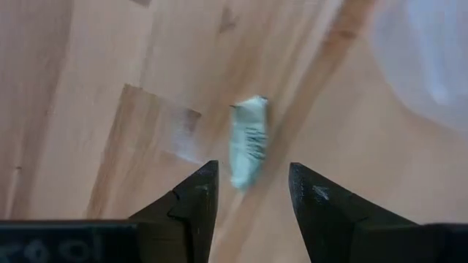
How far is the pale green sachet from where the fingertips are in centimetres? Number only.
2.9
